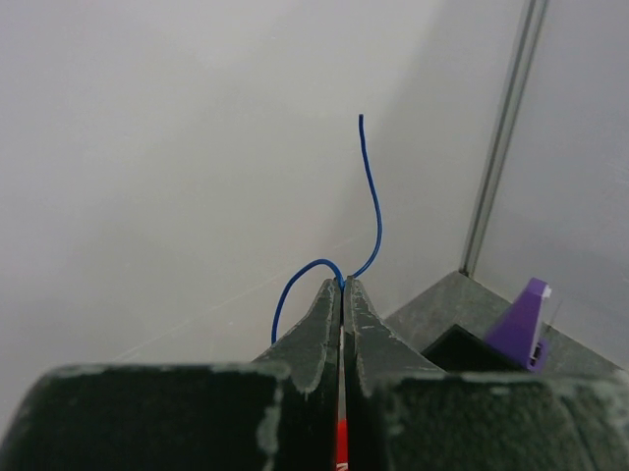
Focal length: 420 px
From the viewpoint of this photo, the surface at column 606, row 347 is 30 in away.
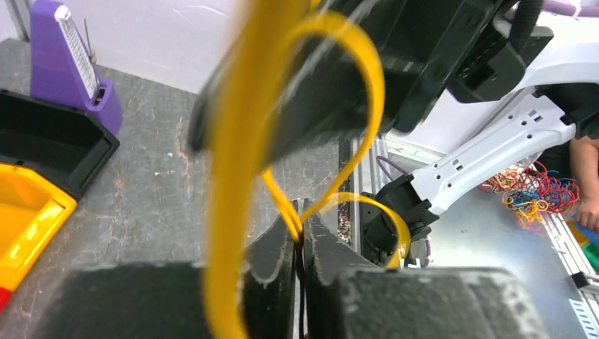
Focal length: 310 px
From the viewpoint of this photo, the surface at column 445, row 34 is 4 in away.
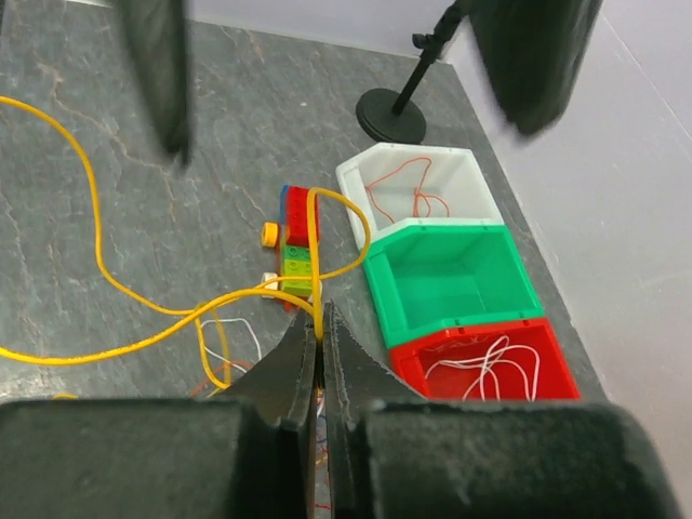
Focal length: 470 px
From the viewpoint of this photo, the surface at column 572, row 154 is 26 in away.
